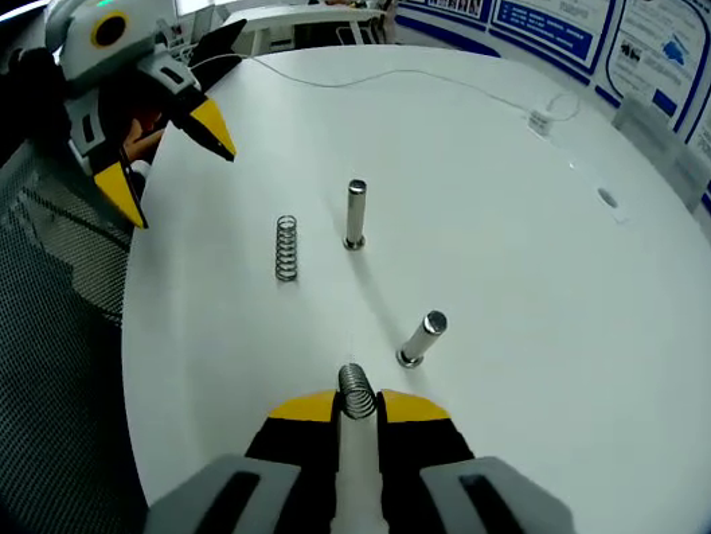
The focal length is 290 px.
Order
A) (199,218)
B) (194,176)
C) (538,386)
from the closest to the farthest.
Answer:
(538,386) → (199,218) → (194,176)

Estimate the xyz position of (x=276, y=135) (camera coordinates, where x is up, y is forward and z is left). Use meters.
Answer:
(0.159, 0.309, 0.097)

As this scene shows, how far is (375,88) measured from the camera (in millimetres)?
405

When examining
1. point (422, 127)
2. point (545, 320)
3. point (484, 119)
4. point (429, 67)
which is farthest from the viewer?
point (429, 67)

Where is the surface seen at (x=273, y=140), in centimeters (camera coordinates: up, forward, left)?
(14.9, 30.3, 9.7)

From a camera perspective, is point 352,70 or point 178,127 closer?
point 178,127

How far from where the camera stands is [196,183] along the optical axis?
259mm

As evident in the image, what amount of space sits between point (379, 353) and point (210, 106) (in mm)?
200

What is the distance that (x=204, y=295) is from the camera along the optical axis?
191 mm

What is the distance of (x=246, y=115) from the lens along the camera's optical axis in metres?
0.344

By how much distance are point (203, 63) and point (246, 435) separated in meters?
0.599

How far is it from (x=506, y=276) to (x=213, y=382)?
0.232 m

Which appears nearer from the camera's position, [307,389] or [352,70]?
[307,389]

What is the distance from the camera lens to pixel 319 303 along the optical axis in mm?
193

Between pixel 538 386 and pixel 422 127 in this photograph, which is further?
pixel 422 127

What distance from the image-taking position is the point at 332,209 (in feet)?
0.793

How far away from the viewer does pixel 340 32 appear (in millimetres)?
1676

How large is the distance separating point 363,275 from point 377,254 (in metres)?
0.021

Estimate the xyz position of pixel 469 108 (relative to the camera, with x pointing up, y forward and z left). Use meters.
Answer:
(0.260, 0.388, -0.187)

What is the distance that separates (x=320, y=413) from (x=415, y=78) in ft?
1.834

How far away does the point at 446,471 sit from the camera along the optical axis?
5.1 cm

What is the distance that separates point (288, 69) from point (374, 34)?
2058mm

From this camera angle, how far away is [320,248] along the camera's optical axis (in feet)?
0.715
